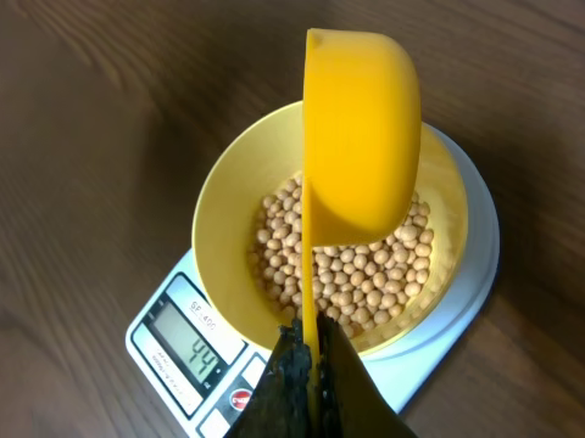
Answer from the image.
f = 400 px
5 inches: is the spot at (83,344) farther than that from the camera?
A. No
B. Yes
B
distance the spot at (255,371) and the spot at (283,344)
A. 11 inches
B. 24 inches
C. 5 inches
C
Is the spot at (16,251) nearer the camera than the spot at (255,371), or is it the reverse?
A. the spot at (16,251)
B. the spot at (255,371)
B
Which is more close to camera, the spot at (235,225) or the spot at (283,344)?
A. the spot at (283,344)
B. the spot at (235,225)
A
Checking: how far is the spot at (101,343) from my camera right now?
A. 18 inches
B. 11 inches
B
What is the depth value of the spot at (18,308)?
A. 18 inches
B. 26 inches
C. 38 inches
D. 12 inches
D
